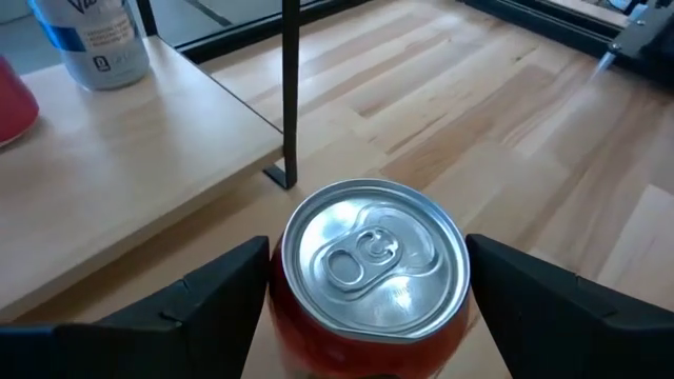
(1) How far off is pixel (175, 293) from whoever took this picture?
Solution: 6.8 cm.
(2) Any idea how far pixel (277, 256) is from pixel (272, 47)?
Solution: 36.6 cm.
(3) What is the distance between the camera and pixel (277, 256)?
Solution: 10.1 cm.
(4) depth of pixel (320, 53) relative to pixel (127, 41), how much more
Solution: 15.9 cm.
